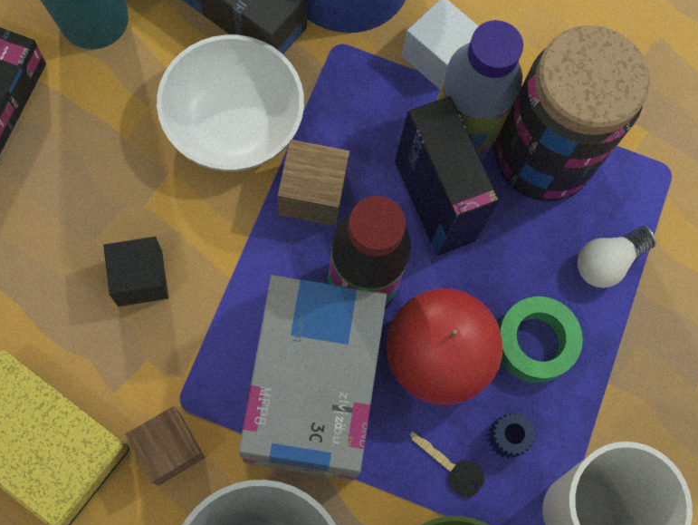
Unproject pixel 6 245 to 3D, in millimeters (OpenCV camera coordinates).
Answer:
(-224, -11, 654)

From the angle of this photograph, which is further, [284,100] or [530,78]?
[284,100]

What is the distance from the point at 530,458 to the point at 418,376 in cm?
10.3

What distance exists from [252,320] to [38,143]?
0.190m

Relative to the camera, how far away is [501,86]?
588mm

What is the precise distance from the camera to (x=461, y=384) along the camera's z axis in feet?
1.932

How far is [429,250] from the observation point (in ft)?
2.191

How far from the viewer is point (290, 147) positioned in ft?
2.103

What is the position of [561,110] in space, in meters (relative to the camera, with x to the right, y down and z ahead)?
(0.120, -0.086, 0.564)

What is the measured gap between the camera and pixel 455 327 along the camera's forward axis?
586 mm

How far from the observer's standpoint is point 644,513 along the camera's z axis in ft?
1.901

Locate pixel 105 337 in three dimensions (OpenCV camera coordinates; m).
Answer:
(-0.156, 0.048, 0.641)

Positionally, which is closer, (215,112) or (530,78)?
(530,78)

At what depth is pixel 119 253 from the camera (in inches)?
24.52

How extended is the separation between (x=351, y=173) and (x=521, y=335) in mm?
157

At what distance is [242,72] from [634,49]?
262mm

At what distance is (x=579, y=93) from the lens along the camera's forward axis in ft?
1.858

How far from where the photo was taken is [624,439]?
2.102ft

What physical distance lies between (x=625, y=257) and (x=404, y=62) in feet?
0.673

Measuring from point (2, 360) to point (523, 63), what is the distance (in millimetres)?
404
